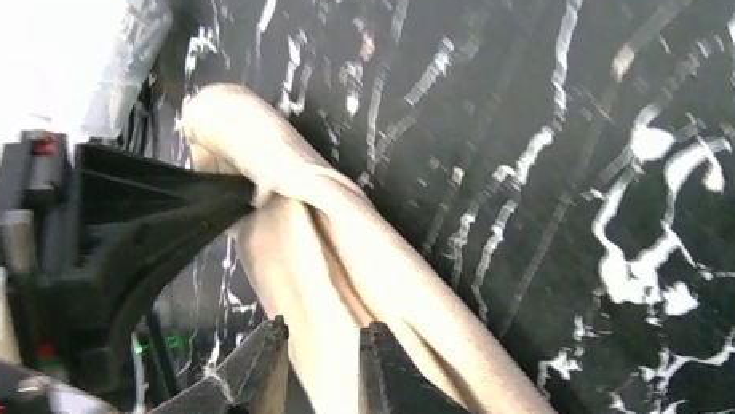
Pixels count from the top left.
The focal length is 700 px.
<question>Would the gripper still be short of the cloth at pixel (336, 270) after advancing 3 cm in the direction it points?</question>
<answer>Yes</answer>
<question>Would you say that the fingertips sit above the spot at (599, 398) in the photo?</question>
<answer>Yes</answer>
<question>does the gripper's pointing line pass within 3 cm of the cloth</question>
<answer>No</answer>
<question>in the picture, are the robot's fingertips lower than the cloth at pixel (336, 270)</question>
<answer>Yes</answer>
